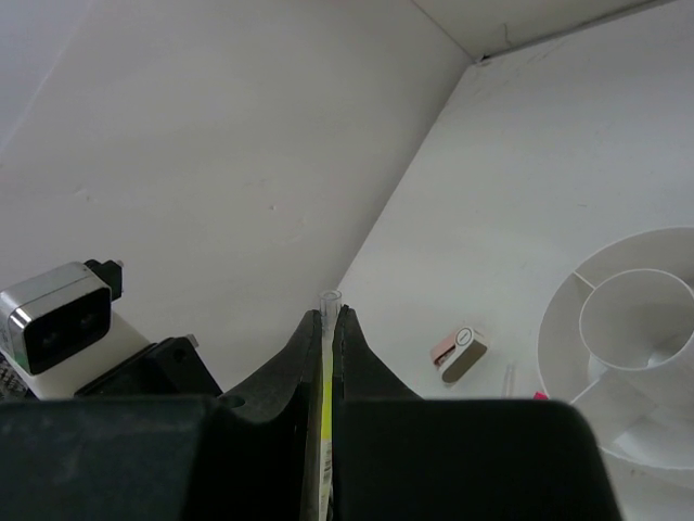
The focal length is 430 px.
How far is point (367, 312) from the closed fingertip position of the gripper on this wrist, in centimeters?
52.5

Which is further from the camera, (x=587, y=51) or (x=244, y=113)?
(x=244, y=113)

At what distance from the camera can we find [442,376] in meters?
0.458

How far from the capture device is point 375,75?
77.2cm

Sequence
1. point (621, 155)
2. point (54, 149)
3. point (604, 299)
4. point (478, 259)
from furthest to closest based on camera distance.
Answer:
point (54, 149) > point (478, 259) > point (621, 155) > point (604, 299)

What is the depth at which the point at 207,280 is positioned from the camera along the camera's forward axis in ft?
2.409

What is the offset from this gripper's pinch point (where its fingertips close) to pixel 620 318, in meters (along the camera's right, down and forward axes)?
(0.174, 0.015, 0.114)

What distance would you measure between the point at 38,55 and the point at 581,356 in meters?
0.761

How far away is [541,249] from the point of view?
46.1cm

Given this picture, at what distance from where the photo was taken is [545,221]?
1.555 ft

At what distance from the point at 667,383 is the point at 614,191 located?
25.6cm

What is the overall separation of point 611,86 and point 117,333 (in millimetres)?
559

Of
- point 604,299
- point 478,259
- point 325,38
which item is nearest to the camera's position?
point 604,299

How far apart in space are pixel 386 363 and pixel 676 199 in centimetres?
36.6

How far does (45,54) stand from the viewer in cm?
59.8

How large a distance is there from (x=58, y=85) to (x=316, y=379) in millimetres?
721

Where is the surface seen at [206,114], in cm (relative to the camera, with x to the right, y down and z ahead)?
(-22.9, -23.9, 68.5)

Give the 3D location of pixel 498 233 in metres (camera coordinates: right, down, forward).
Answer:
(0.183, -0.036, 0.525)

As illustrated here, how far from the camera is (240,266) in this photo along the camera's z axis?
75.0 centimetres

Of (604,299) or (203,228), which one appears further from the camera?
(203,228)

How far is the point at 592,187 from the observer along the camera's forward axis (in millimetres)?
446

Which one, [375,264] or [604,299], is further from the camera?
[375,264]

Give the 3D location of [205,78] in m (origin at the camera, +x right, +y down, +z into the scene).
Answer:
(-0.227, -0.293, 0.674)

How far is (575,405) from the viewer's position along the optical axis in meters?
0.267

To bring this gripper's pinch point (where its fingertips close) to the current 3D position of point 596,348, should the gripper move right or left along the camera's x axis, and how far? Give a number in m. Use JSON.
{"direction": "right", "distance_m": 0.153}

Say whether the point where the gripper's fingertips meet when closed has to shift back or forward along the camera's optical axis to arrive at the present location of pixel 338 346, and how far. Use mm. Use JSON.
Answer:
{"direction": "back", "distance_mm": 44}

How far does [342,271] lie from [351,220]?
0.098 meters
